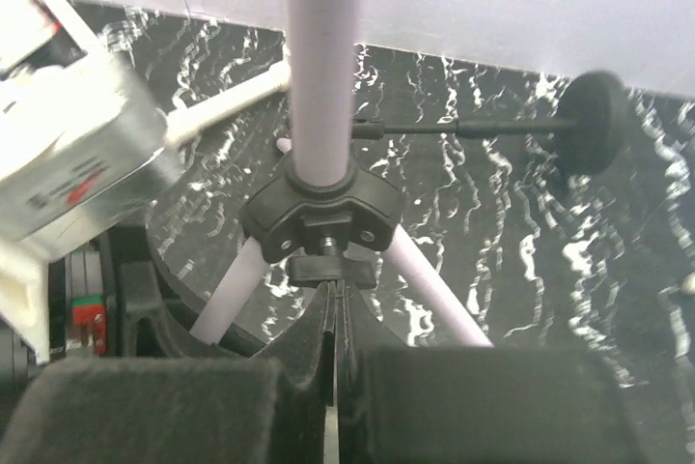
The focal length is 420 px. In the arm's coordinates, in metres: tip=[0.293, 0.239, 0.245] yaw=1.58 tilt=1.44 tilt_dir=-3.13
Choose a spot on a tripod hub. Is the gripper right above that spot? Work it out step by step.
Tripod hub: at (324, 209)
Going straight down, the gripper lands at: (337, 408)
Error right in the image ≈ 0.002 m
Error up in the image ≈ 0.022 m
Image right, in the arm's axes = (cos(yaw), sin(yaw)) = (cos(1.58), sin(1.58)) = (-0.009, 1.000)
Image up, in the arm's axes = (-sin(yaw), cos(yaw)) = (-1.000, -0.009)
Move = error right · image right + error up · image up = 0.002 · (-0.009, 1.000) + 0.022 · (-1.000, -0.009) = (-0.022, 0.002) m
Target = tip + move = (0.293, 0.239) + (-0.022, 0.002) = (0.271, 0.241) m
Length of the move = √((-0.022)² + 0.002²) = 0.022 m
Lined up (within 0.02 m)? 0.022 ≥ 0.02, so no
